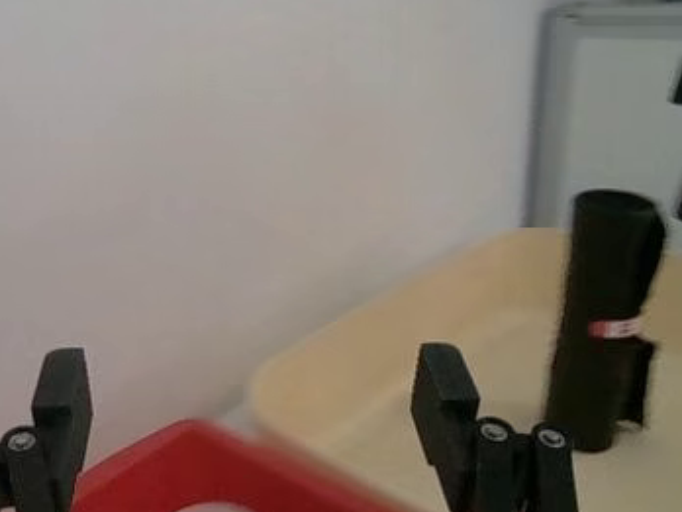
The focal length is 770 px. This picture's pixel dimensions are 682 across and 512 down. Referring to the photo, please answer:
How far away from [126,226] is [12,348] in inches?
3.75

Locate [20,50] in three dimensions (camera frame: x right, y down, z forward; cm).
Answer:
(-15.0, -9.7, 35.0)

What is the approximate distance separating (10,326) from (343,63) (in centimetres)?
32.3

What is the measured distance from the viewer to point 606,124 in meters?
0.868

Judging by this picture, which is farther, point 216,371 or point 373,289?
point 373,289

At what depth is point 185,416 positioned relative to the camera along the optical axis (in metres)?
0.504

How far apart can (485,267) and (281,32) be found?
0.303 m

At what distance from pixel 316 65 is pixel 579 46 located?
0.413m

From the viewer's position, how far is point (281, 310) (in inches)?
22.88

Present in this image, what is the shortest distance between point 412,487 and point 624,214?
214 millimetres

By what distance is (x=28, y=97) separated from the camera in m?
0.359

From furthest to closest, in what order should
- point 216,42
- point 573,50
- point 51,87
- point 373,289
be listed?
point 573,50
point 373,289
point 216,42
point 51,87

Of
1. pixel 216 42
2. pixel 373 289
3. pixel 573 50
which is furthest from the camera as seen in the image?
pixel 573 50

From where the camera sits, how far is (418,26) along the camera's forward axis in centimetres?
66.4

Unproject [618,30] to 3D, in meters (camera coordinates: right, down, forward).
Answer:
(0.279, -0.229, 0.838)

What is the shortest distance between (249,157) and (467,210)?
0.356m

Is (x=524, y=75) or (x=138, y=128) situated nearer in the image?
(x=138, y=128)

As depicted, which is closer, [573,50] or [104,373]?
[104,373]

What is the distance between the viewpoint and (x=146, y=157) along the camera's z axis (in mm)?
434

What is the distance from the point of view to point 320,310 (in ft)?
2.057

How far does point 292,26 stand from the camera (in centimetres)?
52.2

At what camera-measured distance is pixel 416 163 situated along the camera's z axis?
0.714 m

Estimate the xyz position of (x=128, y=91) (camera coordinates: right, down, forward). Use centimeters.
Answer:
(-11.6, -8.9, 41.2)
